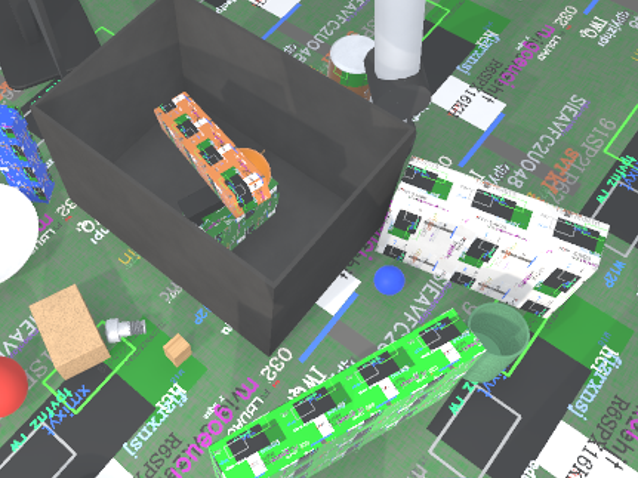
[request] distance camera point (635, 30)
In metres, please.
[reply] About 1.222 m.
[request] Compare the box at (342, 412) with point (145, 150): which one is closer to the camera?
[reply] The box at (342, 412) is closest.
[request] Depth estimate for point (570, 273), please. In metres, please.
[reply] Looks like 0.855 m.
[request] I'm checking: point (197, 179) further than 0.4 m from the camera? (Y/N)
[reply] Y
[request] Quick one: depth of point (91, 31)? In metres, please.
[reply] It's roughly 1.128 m from the lens.
